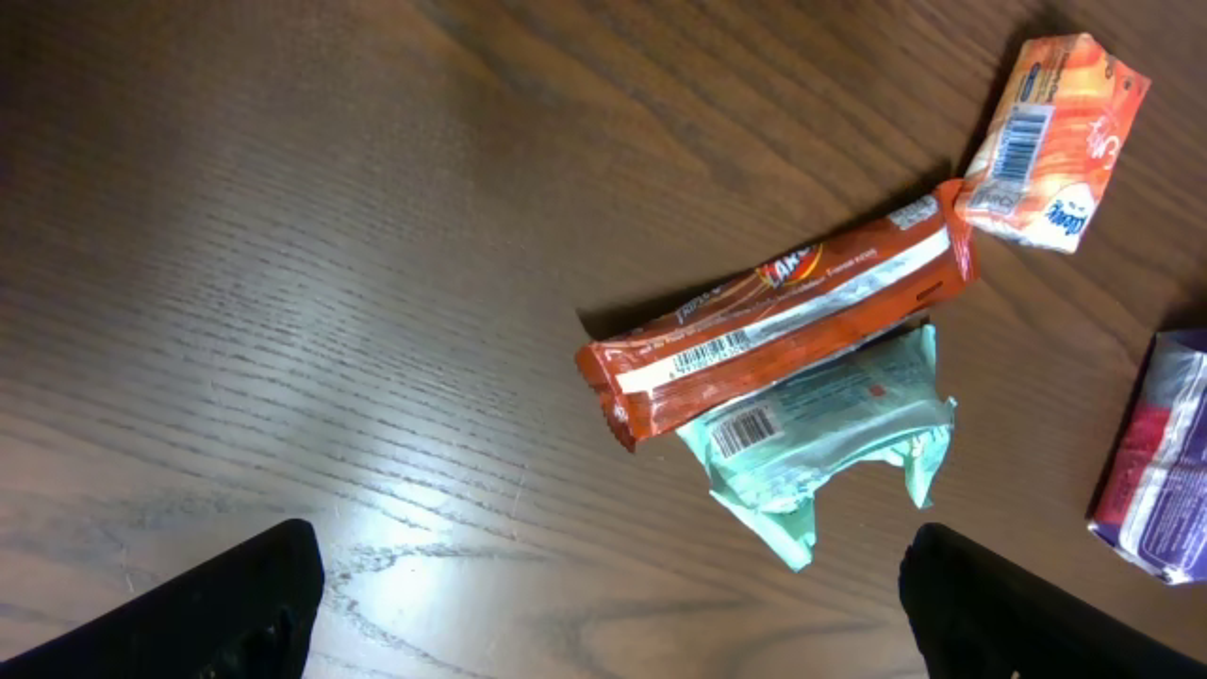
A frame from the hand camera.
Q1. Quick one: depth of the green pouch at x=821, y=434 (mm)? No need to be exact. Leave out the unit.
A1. 241

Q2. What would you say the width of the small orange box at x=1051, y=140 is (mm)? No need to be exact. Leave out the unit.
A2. 48

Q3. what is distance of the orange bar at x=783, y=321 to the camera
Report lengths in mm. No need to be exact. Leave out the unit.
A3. 241

